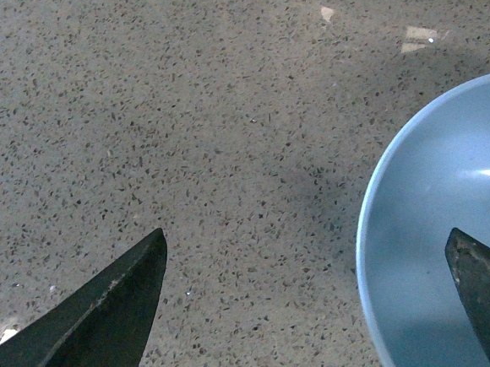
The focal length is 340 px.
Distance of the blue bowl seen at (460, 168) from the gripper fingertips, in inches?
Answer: 3.9
